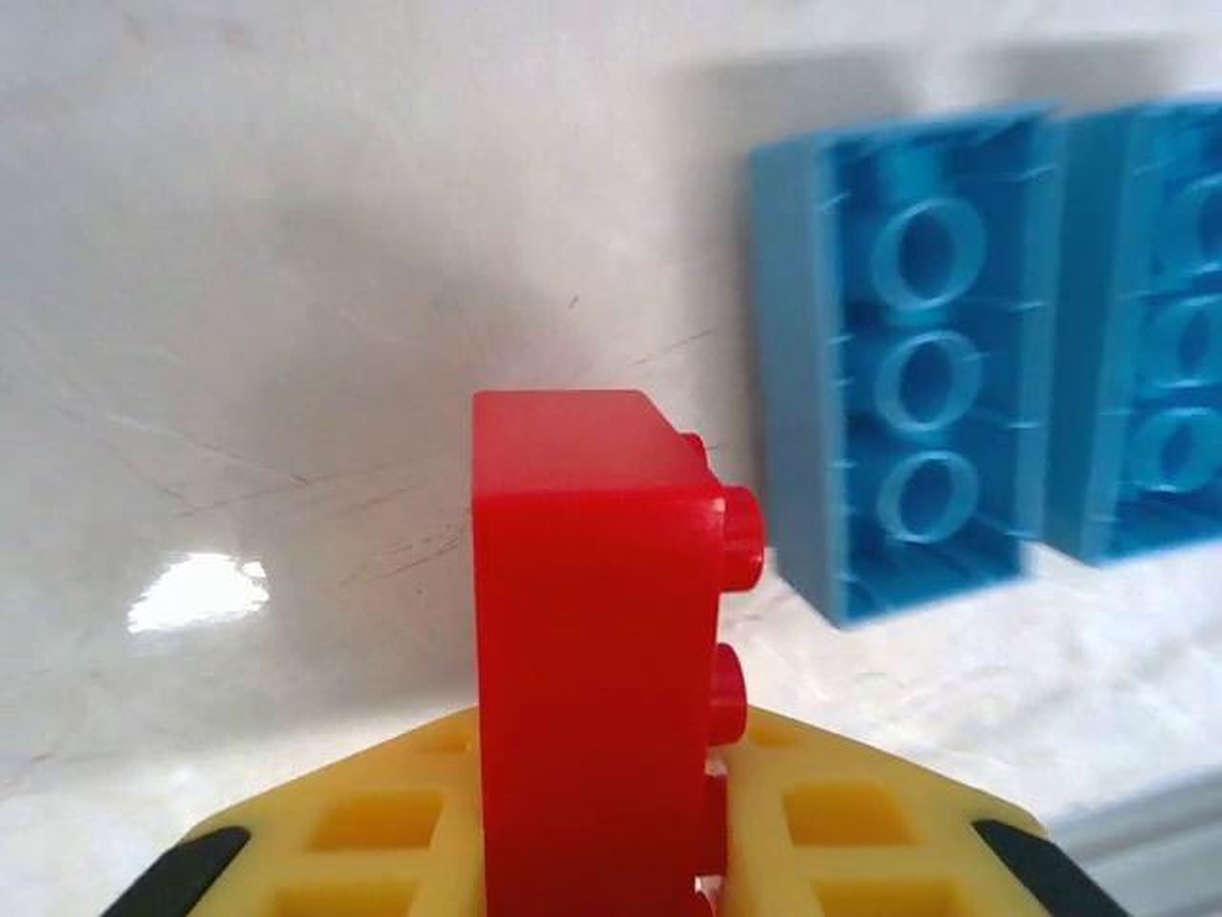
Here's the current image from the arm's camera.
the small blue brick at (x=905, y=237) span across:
4 centimetres
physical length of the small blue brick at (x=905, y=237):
6 centimetres
